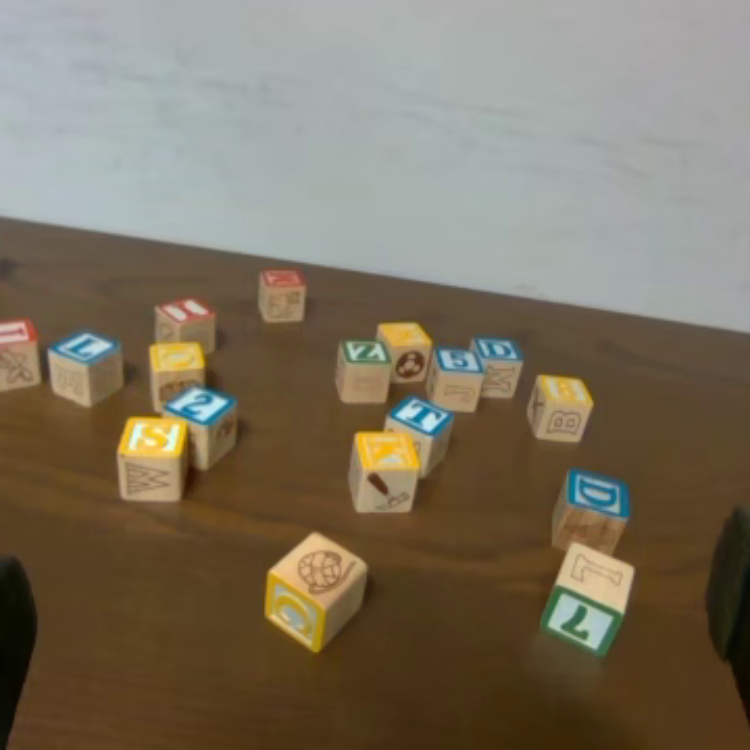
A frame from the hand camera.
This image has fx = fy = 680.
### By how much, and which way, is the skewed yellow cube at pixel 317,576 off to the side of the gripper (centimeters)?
left 2.1

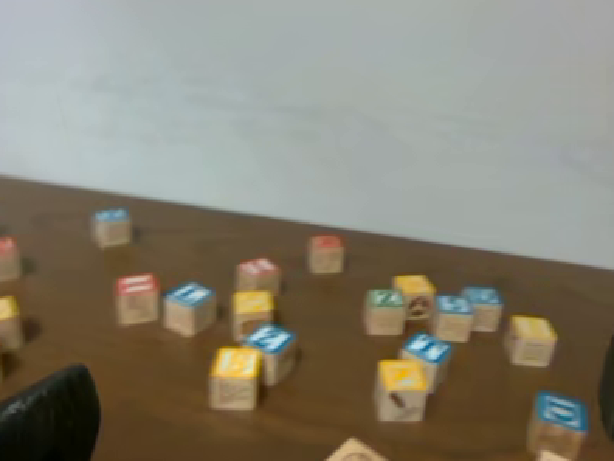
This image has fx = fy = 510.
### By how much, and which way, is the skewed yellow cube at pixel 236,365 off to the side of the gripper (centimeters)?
left 7.7

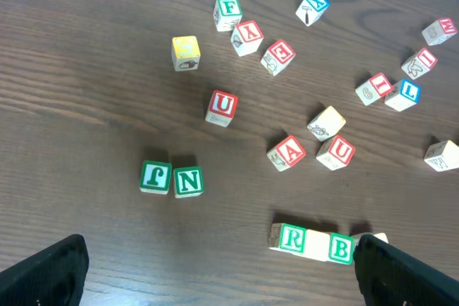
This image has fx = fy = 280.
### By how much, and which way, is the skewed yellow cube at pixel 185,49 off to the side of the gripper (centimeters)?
left 4.0

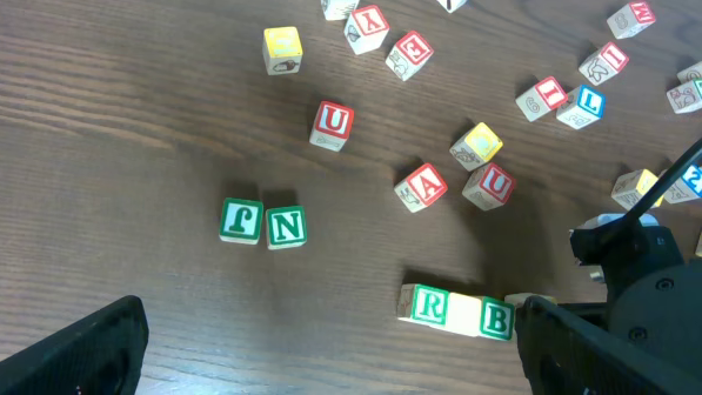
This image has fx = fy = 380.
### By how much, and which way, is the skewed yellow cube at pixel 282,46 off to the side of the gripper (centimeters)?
left 4.1

